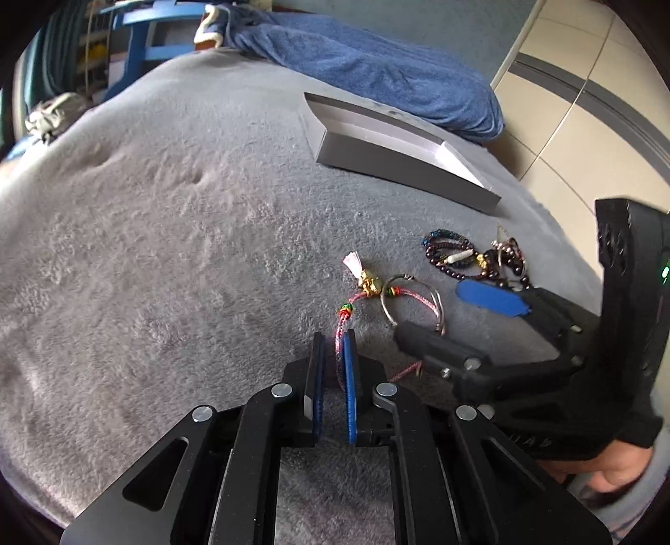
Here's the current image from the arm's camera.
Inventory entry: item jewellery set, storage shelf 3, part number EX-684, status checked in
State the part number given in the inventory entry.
The part number is EX-684.
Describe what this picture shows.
Black grippers, one of them held by a hand, reach toward bracelets on a fuzzy grey surface, with an open shallow box and a blue cloth further back.
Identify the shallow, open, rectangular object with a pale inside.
It is an empty grey box or tray.
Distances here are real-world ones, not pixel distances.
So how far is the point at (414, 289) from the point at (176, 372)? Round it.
Approximately 0.15m
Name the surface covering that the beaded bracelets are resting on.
A fuzzy grey cloth
